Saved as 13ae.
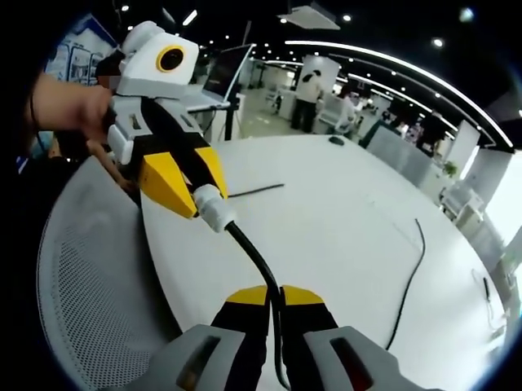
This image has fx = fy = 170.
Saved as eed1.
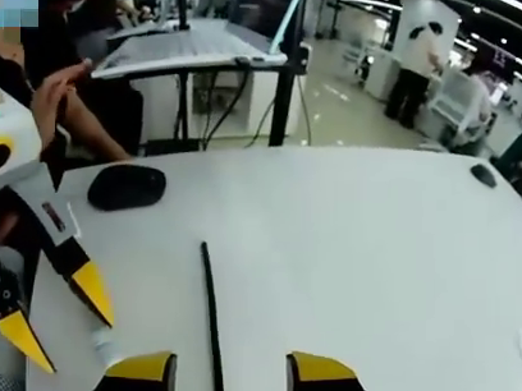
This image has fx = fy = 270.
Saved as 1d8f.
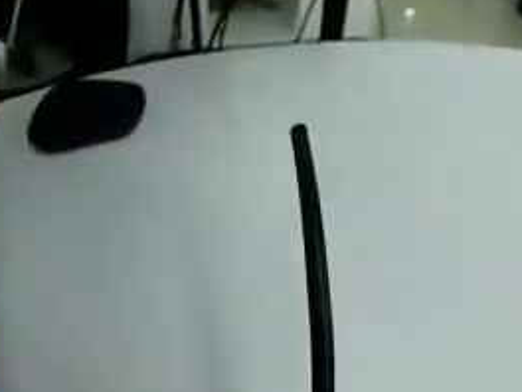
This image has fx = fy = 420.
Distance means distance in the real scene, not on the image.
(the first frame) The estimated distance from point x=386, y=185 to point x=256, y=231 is 25.8in.
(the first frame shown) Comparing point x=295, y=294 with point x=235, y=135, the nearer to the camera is point x=295, y=294.
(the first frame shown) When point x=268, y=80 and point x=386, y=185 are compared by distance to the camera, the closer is point x=386, y=185.
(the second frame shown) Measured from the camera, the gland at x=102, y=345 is 6.8in away.
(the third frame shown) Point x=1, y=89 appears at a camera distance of 31.8in.
